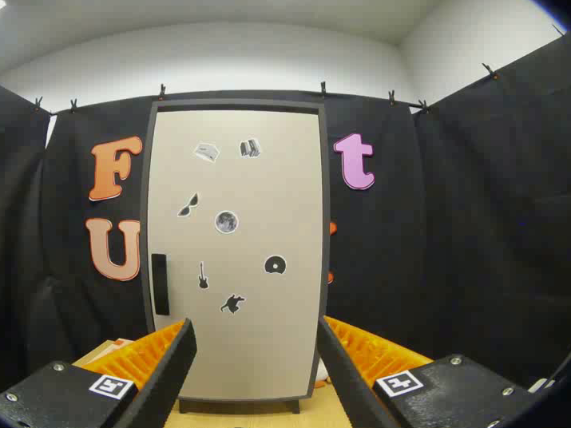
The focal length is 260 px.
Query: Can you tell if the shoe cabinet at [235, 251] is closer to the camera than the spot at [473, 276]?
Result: Yep.
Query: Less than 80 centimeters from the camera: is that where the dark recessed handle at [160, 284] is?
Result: Yep.
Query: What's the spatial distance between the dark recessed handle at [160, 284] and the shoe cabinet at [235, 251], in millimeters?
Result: 152 millimeters.
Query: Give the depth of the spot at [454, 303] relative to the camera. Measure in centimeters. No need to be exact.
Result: 93 centimeters.
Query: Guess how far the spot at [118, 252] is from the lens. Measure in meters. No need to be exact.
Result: 0.88 meters.
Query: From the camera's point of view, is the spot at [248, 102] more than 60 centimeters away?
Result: Nope.
